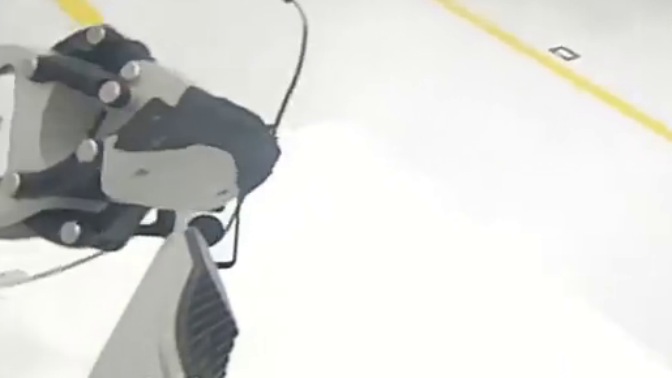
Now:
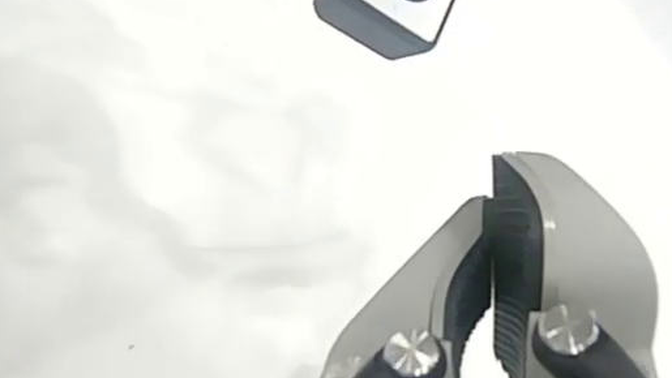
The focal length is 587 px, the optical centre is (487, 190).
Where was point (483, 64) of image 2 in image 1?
[324, 280]
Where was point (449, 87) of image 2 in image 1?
[299, 308]
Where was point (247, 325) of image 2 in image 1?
out of view
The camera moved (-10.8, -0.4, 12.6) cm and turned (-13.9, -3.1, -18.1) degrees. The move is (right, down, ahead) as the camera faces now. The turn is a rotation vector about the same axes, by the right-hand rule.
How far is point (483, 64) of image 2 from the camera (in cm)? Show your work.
In image 1: (324, 280)
Lens distortion: small
Without the rotation = (324, 280) rotated by (13.9, 3.1, 18.1) degrees = (360, 89)
Shift in x = 360 − 483 = -123 px
Pixels from centre = 360 − 487 = -127 px
Depth = (focal length × move right − pixels from centre × move ahead) ÷ shift = (587 × (-10.8) − (-127) × 12.6) ÷ (-123) = (-6339.6 − (-1600.2)) ÷ (-123) = -4739.4 ÷ (-123) = 38.5 cm
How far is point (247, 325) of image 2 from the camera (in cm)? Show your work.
In image 1: out of view, so can't triangulate
Depth by eye ≈ 23.7 cm
